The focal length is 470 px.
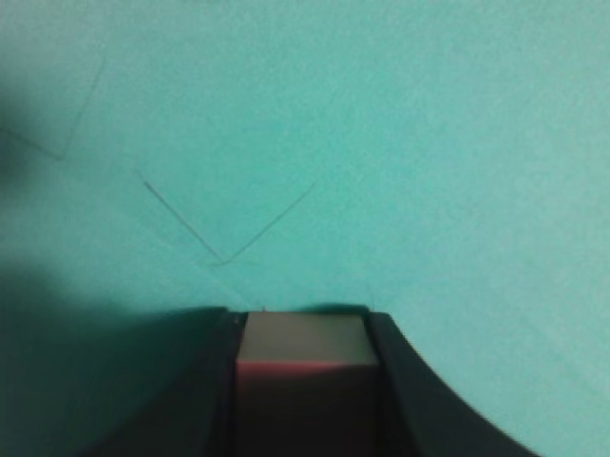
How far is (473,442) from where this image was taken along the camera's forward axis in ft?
0.223

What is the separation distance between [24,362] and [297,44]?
0.108m

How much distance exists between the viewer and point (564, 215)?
0.121 m

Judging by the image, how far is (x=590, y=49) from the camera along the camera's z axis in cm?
11.4

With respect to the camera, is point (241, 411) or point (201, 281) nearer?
point (241, 411)

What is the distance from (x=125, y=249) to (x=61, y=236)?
0.016 metres

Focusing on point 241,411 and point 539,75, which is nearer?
point 241,411

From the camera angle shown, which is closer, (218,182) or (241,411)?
(241,411)

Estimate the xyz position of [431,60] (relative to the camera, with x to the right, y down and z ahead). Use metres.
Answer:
(0.030, -0.037, 0.114)

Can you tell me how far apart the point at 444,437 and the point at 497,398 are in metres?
0.070

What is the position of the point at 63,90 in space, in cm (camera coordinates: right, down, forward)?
(-5.9, -2.9, 11.4)

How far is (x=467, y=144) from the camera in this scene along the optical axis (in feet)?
0.385

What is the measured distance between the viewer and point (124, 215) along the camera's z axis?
119mm

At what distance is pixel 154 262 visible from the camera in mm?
121

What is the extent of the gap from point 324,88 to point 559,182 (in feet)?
0.211

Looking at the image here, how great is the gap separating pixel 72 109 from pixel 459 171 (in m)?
0.097

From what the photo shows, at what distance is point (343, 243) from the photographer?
121 millimetres

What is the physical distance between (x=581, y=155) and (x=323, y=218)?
67 mm

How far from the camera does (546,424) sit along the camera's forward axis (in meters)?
0.129

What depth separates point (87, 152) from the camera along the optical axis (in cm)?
11.6

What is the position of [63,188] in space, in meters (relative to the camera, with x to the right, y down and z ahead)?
(-0.061, -0.006, 0.117)
